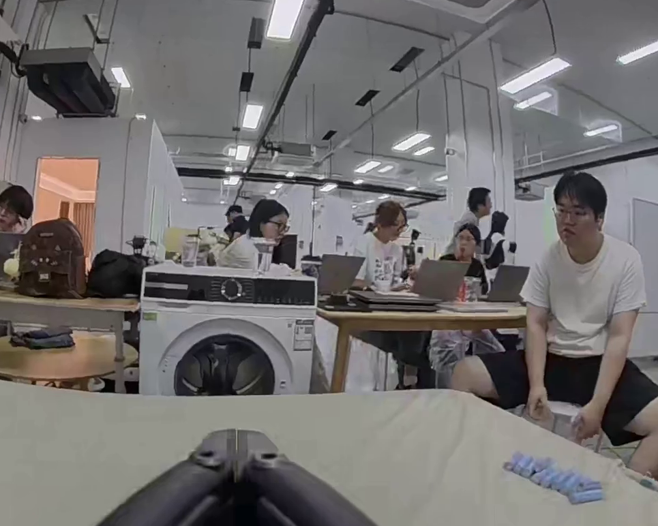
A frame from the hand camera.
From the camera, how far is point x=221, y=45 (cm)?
Point x=221, y=45 sits 632 centimeters from the camera.
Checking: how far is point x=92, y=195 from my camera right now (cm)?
From the viewpoint of this photo, point x=92, y=195 is 531 centimeters away.
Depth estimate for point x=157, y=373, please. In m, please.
From where the picture was taken, point x=157, y=373 is about 1.15 meters away.
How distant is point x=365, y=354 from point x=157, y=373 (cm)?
The distance from point x=157, y=373 to point x=365, y=354 is 169 centimeters.
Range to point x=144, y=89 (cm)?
From the viewpoint of this photo, point x=144, y=89 is 653 centimeters away.
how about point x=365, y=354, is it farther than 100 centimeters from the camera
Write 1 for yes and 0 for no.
1
